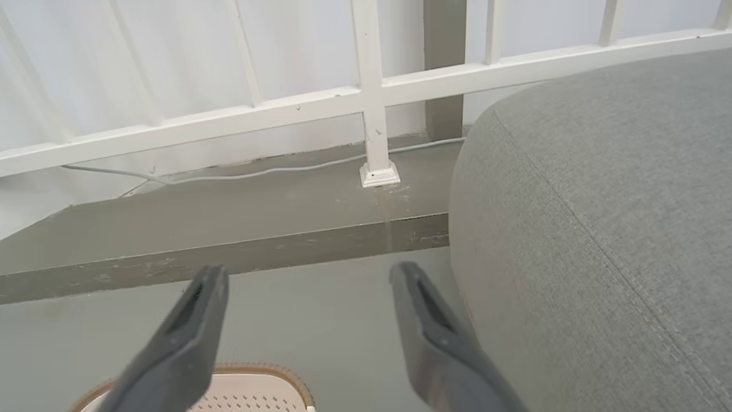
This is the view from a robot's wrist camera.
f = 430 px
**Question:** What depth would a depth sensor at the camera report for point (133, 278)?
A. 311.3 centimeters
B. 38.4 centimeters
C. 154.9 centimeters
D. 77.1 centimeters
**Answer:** D

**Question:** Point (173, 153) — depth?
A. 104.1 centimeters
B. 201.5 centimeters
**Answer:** A

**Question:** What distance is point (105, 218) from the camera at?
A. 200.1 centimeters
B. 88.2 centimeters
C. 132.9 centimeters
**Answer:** B

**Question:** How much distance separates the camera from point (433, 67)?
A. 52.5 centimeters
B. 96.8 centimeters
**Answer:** B

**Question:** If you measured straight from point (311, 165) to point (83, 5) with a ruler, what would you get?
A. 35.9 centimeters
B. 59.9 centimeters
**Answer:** B

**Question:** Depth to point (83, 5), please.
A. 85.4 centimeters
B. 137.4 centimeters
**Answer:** A

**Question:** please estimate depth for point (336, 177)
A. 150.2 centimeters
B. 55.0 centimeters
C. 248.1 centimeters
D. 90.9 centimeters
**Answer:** D

